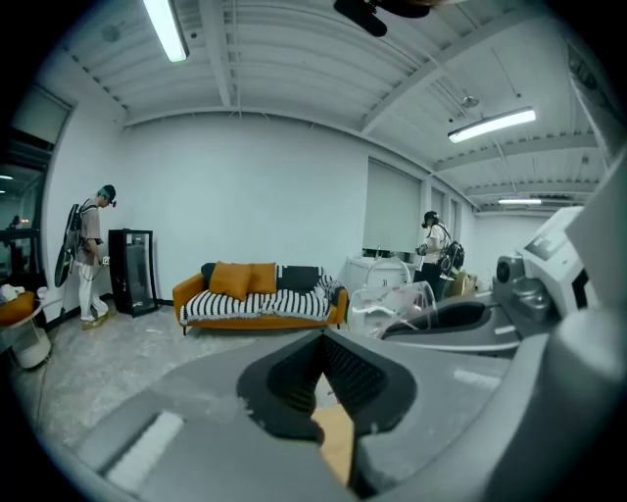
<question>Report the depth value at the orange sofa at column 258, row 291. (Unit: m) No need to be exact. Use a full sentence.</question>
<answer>Judging by eye, the orange sofa at column 258, row 291 is 1.5 metres from the camera.</answer>
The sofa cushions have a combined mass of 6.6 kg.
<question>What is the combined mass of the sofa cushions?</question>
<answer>6.6 kg</answer>
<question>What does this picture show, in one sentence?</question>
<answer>It shows a fisheye view past a gripper into a bright room where two people with backpacks stand on either side of a sofa.</answer>
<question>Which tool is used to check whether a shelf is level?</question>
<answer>A spirit level</answer>
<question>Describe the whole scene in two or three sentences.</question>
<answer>A wide, rounded view shows a white-walled room with strip lights on the ceiling and an orange sofa with cushions and a striped throw against the wall. Two people wearing headgear and backpacks stand on either side of the room, the left one by a black cabinet. Grey and black gripper parts fill the foreground.</answer>
